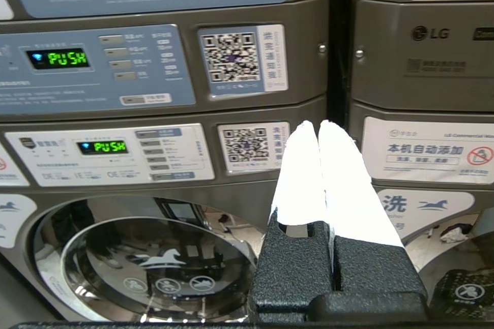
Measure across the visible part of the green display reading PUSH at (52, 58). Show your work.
Actual size ≈ 6.9 cm
Edges: (29, 60), (86, 57)
Apparent size = √((86 - 29)² + (60 - 57)²) = 57 px
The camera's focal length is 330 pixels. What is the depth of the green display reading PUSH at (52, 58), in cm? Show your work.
Distance = focal length · actual size / apparent size = 330 · 6.9 / 57 = 39.9 cm
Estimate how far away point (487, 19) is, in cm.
35.2
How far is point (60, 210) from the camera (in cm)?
58.4
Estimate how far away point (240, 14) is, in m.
0.375
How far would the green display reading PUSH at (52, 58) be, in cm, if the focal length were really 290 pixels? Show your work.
Distance = focal length · actual size / apparent size = 290 · 6.9 / 57 = 35.1 cm
